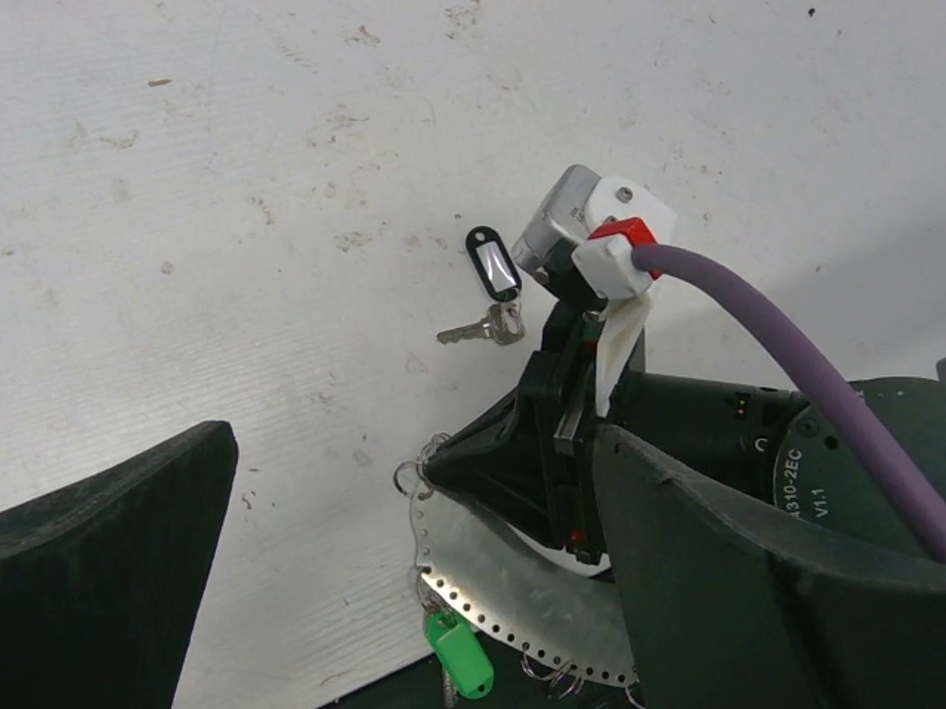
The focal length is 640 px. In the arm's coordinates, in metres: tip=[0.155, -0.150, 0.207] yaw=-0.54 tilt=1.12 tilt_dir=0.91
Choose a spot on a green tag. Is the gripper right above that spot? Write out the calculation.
Green tag: pixel (448, 634)
Going straight down, the gripper lands at: (338, 473)
Gap right in the image ≈ 0.058 m
Gap up in the image ≈ -0.082 m
Image right, in the arm's axes = (cos(yaw), sin(yaw)) = (cos(-0.54), sin(-0.54)) = (0.858, -0.514)
Image up, in the arm's axes = (-sin(yaw), cos(yaw)) = (0.514, 0.858)
Move = gap right × image right + gap up × image up = 0.058 × (0.858, -0.514) + (-0.082) × (0.514, 0.858) = (0.008, -0.100) m
Goal = tip + move = (0.155, -0.150) + (0.008, -0.100) = (0.163, -0.250) m
Distance to move = √(0.008² + (-0.100)²) = 0.100 m
Lined up (within 0.02 m)? 0.100 ≥ 0.02, so no
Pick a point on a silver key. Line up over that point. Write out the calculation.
Silver key: pixel (500, 328)
Going straight down, the gripper lands at: (338, 473)
Gap right in the image ≈ 0.090 m
Gap up in the image ≈ 0.085 m
Image right, in the arm's axes = (cos(yaw), sin(yaw)) = (cos(-0.54), sin(-0.54)) = (0.858, -0.514)
Image up, in the arm's axes = (-sin(yaw), cos(yaw)) = (0.514, 0.858)
Move = gap right × image right + gap up × image up = 0.090 × (0.858, -0.514) + 0.085 × (0.514, 0.858) = (0.121, 0.027) m
Goal = tip + move = (0.155, -0.150) + (0.121, 0.027) = (0.276, -0.123) m
Distance to move = √(0.121² + 0.027²) = 0.124 m
Lined up before moving (within 0.02 m)? 0.124 ≥ 0.02, so no
